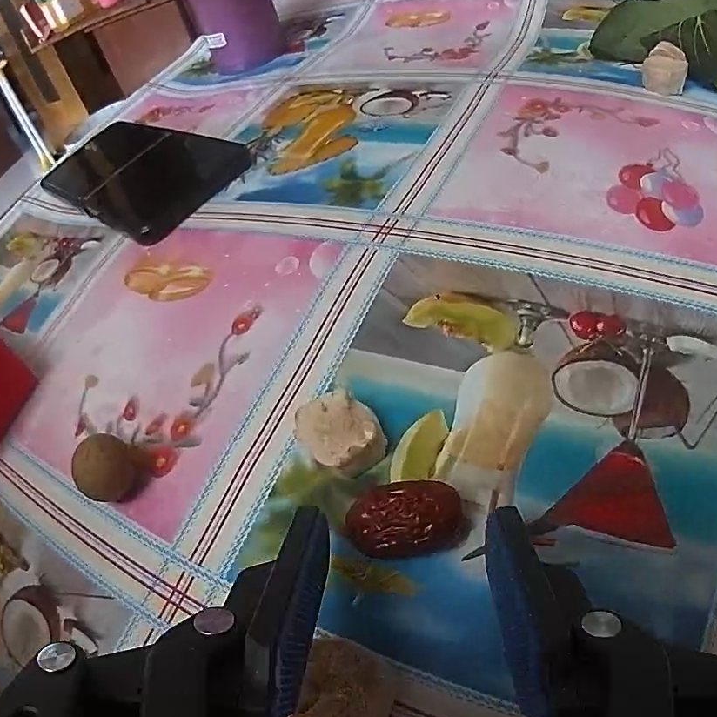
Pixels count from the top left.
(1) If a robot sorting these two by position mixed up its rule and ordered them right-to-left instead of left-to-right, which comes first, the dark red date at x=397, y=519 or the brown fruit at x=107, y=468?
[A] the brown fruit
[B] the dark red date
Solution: [B]
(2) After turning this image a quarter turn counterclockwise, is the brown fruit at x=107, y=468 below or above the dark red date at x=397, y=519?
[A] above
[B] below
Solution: [B]
